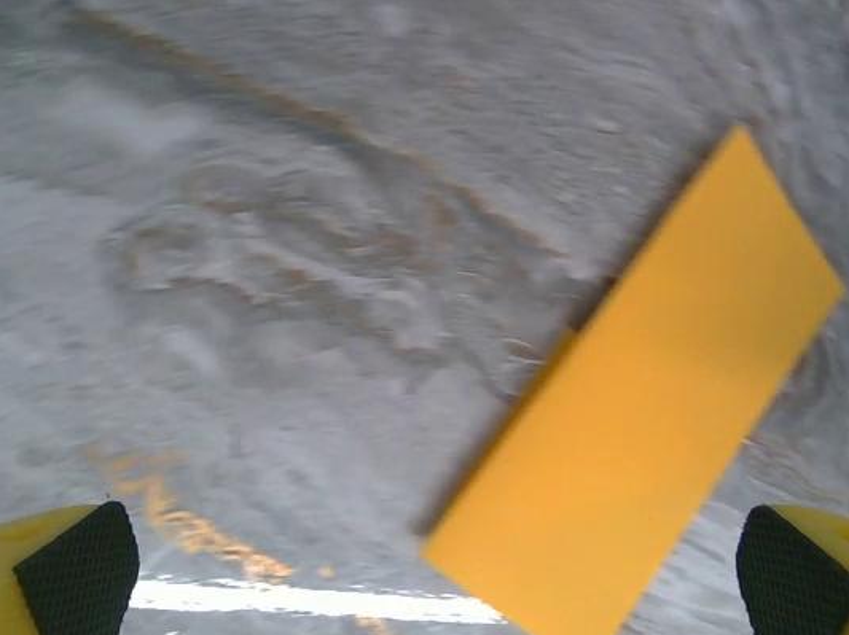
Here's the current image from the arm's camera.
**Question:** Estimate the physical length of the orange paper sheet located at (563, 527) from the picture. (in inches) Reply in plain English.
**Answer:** 7.7 inches.

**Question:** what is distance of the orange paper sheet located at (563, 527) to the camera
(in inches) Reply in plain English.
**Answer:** It's 8.9 inches away.

